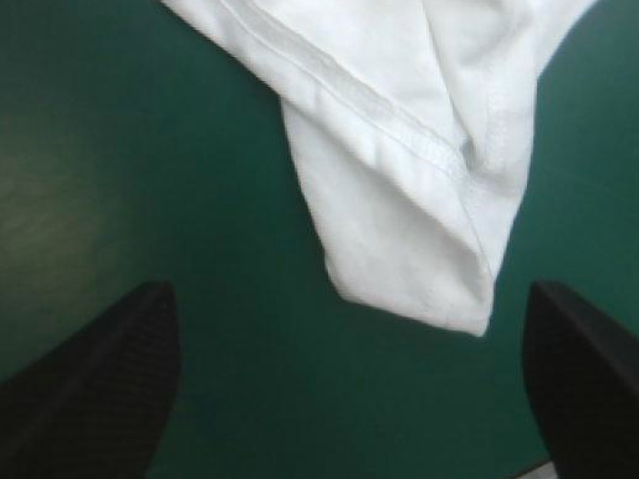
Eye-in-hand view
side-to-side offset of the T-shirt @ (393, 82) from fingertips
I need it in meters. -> 0.012 meters right
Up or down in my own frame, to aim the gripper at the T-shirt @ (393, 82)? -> up
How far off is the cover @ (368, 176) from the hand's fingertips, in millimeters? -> about 74 millimeters
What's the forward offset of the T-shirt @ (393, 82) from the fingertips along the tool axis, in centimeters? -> about 8.0 centimeters
